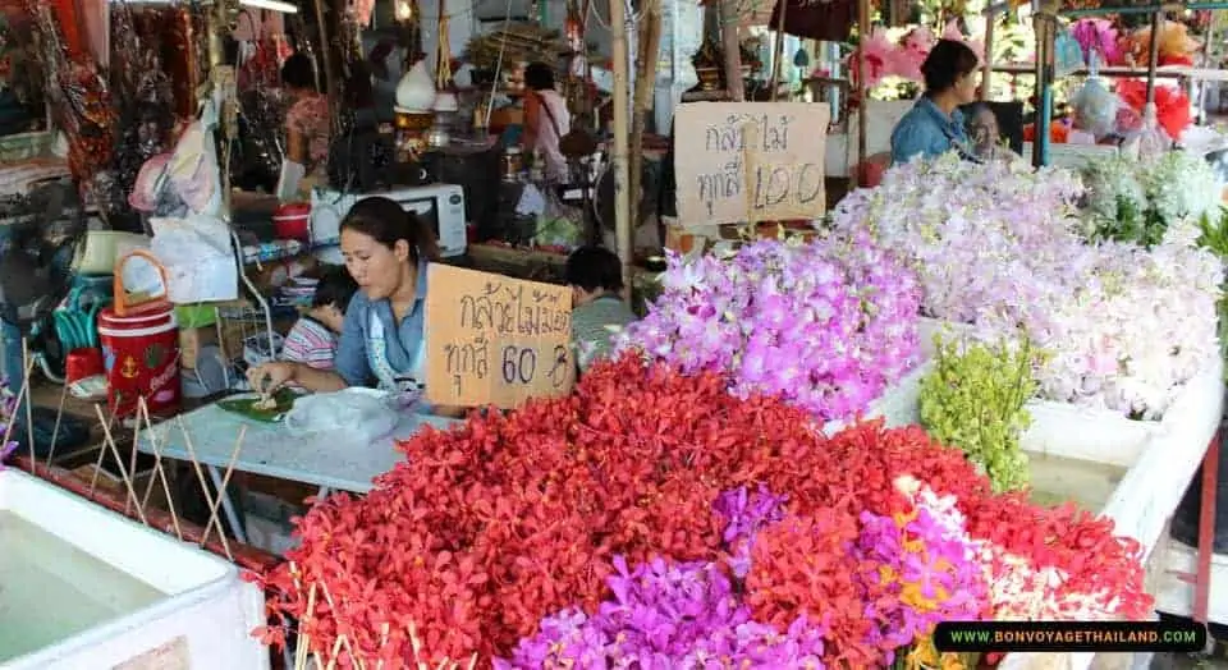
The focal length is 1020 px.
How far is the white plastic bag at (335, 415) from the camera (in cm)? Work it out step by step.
Edges: (285, 415), (400, 415)
True span ≈ 25.6 cm
Apparent span = 400 − 285 = 115 px
Distance = focal length × true span / apparent span = 1020 × 25.6 / 115 = 227.1 cm
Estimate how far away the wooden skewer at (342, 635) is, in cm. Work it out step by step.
Edges: (320, 583), (359, 669)
True span ≈ 11.3 cm
Apparent span = √((359 − 320)² + (669 − 583)²) = 94 px
Distance = focal length × true span / apparent span = 1020 × 11.3 / 94 = 122.6 cm
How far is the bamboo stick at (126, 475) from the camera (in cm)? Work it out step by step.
Edges: (98, 405), (146, 523)
True span ≈ 20.0 cm
Apparent span = √((146 − 98)² + (523 − 405)²) = 127 px
Distance = focal length × true span / apparent span = 1020 × 20.0 / 127 = 160.6 cm
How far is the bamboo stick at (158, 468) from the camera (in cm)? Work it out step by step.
Edges: (139, 399), (179, 539)
True span ≈ 23.2 cm
Apparent span = √((179 − 139)² + (539 − 399)²) = 146 px
Distance = focal length × true span / apparent span = 1020 × 23.2 / 146 = 162.1 cm
